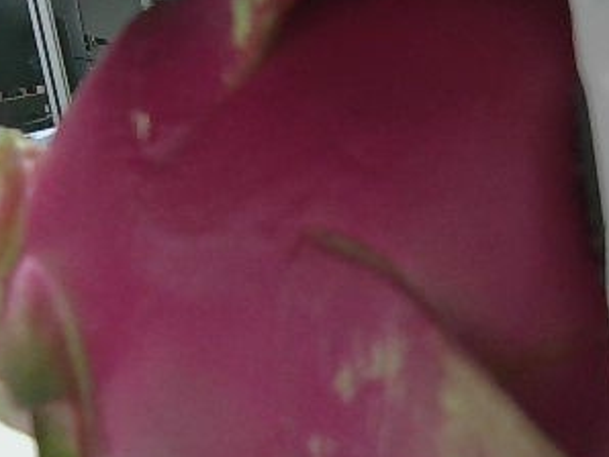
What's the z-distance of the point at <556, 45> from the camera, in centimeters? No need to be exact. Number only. 9
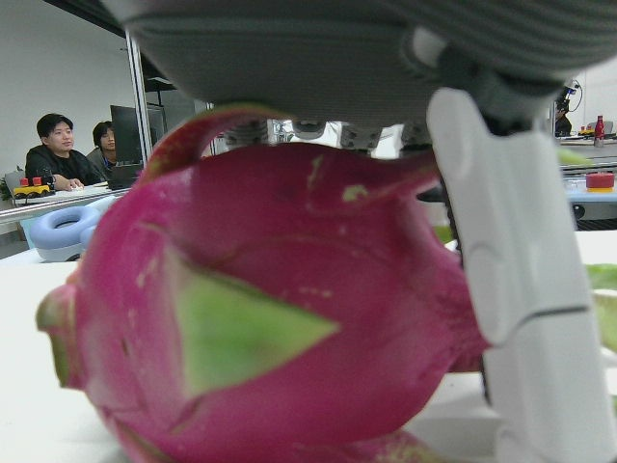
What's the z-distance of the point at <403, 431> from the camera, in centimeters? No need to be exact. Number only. 11
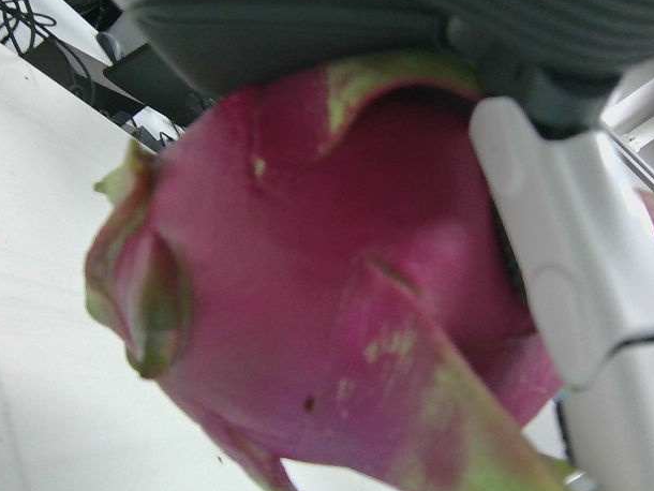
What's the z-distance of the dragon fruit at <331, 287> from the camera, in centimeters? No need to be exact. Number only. 9
